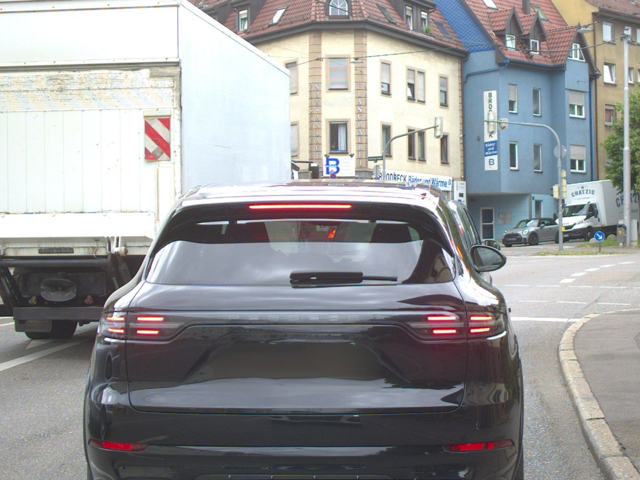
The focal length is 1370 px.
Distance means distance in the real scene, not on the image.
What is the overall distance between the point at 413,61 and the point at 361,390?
6790 centimetres

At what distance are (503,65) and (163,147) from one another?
66403 mm

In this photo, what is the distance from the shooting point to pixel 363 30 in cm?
6903

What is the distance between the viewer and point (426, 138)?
242 feet

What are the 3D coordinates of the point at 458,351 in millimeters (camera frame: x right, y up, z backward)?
(564, -451, -5584)

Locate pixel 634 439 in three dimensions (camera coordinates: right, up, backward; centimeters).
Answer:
(196, -123, -852)

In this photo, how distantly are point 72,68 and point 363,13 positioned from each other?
5674 cm

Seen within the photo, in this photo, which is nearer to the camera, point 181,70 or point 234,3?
point 181,70

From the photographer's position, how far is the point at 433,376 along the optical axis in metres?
5.50

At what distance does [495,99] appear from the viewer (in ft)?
256

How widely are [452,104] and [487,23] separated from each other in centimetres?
582

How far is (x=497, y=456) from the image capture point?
5.60 metres

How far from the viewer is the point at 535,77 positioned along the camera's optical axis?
79.3 metres

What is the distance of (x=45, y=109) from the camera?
13352mm

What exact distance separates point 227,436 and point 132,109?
8095 mm

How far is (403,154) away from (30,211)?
192 ft

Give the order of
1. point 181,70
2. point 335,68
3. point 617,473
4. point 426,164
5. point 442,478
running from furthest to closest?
point 426,164, point 335,68, point 181,70, point 617,473, point 442,478

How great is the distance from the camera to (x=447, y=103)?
75.9 metres

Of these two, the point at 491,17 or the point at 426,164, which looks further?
the point at 491,17

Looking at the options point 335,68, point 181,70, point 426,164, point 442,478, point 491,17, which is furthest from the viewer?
point 491,17

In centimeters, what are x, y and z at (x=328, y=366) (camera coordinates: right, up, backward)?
(4, -51, -552)

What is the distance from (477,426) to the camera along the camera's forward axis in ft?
18.3

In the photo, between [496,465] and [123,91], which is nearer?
[496,465]
